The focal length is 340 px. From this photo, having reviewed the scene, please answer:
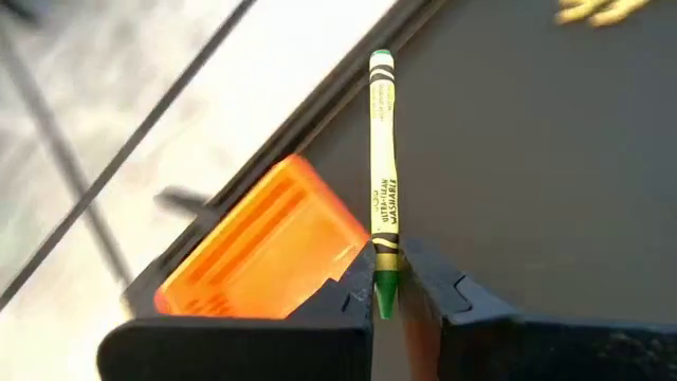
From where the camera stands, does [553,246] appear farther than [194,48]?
No

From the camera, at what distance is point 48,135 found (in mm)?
1820

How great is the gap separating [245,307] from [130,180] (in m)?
1.507

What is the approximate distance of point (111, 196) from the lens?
5.100ft

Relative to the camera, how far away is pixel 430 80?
0.907 ft

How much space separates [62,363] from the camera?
4.903ft

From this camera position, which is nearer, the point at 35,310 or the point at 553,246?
the point at 553,246

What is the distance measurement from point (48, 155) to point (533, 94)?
2294 millimetres

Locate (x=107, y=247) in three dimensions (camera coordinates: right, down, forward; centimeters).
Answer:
(-104.6, 23.6, 151.6)

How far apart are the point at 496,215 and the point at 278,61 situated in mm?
1251

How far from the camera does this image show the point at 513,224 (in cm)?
23.8

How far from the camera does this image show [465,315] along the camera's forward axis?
6.2cm

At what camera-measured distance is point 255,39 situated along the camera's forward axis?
1382mm

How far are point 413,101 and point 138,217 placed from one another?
1525 mm

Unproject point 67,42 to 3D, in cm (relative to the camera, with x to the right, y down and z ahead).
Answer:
(-153.7, -84.9, 189.9)

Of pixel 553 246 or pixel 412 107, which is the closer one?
pixel 553 246

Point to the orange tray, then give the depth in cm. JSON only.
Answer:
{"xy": [266, 254], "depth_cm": 29.9}

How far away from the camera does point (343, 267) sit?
0.272 meters
